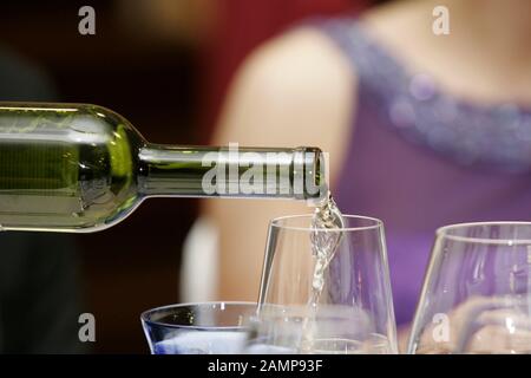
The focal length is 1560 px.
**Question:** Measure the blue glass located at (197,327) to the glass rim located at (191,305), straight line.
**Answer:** 4.3 centimeters

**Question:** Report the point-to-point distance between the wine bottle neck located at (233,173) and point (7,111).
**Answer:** 13.8 centimeters

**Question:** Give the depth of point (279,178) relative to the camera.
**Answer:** 81.0 centimeters

